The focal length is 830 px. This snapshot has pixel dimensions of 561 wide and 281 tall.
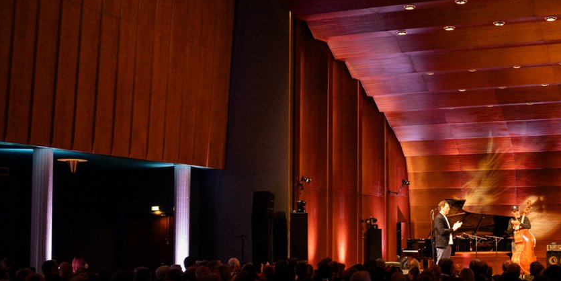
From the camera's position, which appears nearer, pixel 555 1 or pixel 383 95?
pixel 555 1

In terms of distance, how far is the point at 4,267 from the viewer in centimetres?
805

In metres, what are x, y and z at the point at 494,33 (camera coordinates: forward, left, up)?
(19.26, -5.03, 2.53)

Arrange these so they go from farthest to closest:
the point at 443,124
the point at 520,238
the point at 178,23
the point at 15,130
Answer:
1. the point at 443,124
2. the point at 520,238
3. the point at 178,23
4. the point at 15,130

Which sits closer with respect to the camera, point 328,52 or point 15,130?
point 15,130

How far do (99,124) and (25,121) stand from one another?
1666mm

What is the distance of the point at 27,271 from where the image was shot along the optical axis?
7.88m

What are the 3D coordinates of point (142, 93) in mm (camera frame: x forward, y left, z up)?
(15691, 2452, 834)

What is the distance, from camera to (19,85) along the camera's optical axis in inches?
520

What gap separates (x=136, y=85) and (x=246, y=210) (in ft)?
12.7

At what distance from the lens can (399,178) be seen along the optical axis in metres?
24.2

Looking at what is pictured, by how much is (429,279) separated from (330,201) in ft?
47.9

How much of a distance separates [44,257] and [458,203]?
1031 cm

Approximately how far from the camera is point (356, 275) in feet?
21.8

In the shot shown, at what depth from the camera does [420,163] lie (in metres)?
24.3

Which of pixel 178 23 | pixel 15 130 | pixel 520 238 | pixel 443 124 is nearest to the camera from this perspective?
pixel 15 130

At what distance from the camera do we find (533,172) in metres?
22.9

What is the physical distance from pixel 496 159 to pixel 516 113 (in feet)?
5.47

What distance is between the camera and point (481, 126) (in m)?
22.9

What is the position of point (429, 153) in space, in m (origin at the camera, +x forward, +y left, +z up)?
(24.11, -4.35, -0.37)

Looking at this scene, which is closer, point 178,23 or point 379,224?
point 178,23

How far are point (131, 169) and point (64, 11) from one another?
5.04 metres

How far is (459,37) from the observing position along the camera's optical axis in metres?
19.7
